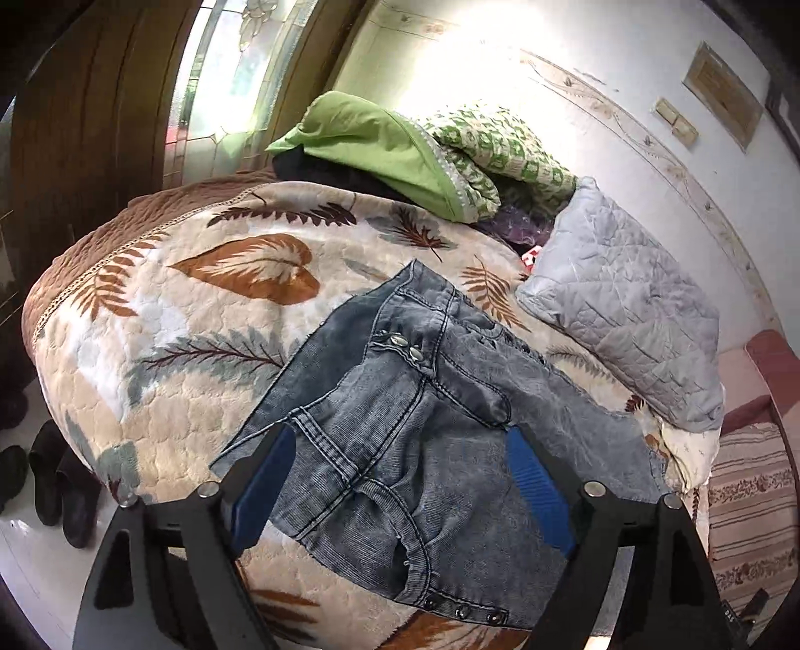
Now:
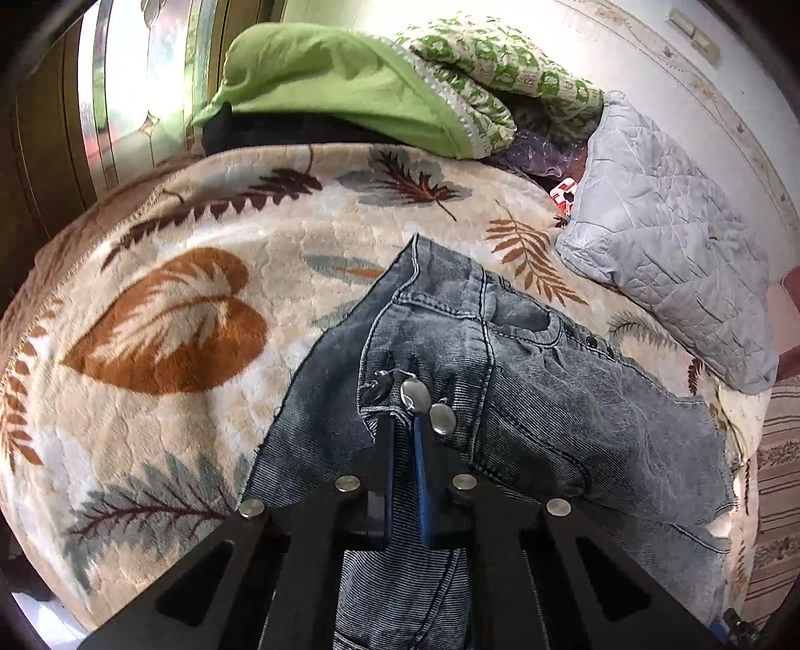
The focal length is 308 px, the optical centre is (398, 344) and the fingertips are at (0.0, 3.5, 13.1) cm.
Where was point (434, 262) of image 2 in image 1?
[423, 276]
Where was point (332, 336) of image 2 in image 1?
[358, 298]
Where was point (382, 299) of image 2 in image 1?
[388, 291]
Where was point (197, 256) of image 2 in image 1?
[284, 237]
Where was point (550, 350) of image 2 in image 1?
[490, 341]
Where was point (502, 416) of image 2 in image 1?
[446, 358]
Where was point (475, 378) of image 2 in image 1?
[433, 337]
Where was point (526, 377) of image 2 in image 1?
[462, 341]
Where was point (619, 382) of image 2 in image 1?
[541, 372]
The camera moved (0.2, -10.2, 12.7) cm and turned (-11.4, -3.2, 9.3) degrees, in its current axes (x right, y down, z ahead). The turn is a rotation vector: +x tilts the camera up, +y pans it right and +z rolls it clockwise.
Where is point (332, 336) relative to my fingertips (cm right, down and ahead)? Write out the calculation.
In image 1: (358, 298)
Lens distortion: small
With the camera's turn undone = (358, 298) rotated by (11.4, 3.2, -9.3) degrees = (362, 239)
Shift in y = 239 − 336 = -97 px
Pixels from centre = 239 − 344 = -105 px
Depth = (focal length × move down − pixels from centre × move ahead) / shift = (308 × (-10.2) − (-105) × 12.7) / (-97) = (-3141.6 − (-1333.5)) / (-97) = -1808.1 / (-97) = 18.6 cm
Right of the camera = (x − centre x) × depth / focal length = (332 − 398) × 18.6 / 308 = -4.0 cm
Down from the camera = (y − centre y) × depth / focal length = (336 − 344) × 18.6 / 308 = -0.5 cm
From the fingertips = (right, down, depth) − fingertips = (-4.0, -0.5, 18.6) − (0.0, 3.5, 13.1) = (-4.0, -4.0, 5.5) cm
Would the fingertips close on that exact spot? no
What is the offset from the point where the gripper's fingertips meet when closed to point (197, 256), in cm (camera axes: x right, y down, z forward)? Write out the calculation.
In image 1: (284, 237)
Lens distortion: too large to triangulate
Estimated depth ≈ 17.4 cm
Right of the camera ≈ -14.0 cm
Down from the camera ≈ -6.1 cm
From the fingertips = (right, down, depth) − fingertips = (-14.0, -6.1, 17.4) − (0.0, 3.5, 13.1) = (-14.0, -9.6, 4.3) cm
Would the fingertips close on that exact spot? no
